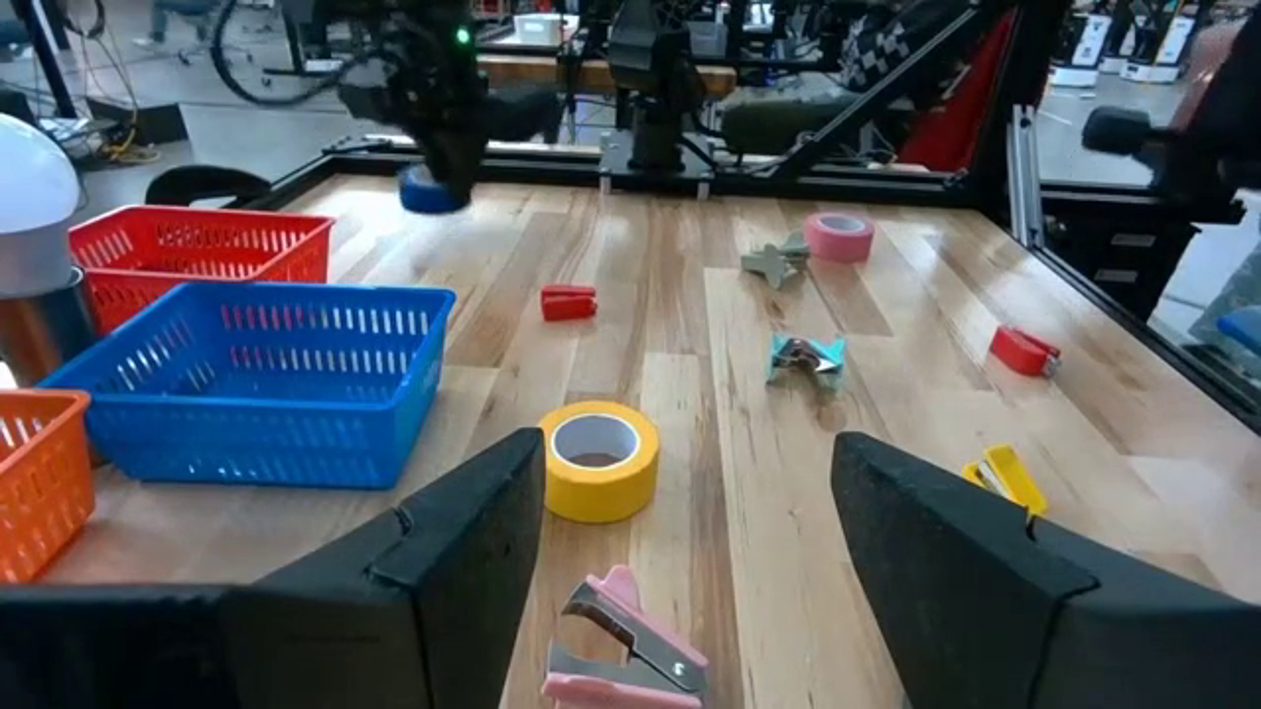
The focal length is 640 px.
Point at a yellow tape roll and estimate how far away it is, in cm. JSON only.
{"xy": [601, 440], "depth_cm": 32.0}
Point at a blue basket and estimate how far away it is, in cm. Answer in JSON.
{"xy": [261, 385], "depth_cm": 37.0}
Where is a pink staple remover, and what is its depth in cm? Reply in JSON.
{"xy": [659, 680], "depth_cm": 22.0}
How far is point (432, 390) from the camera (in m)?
0.357
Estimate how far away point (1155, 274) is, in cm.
75.8
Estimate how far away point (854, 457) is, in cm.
9.9
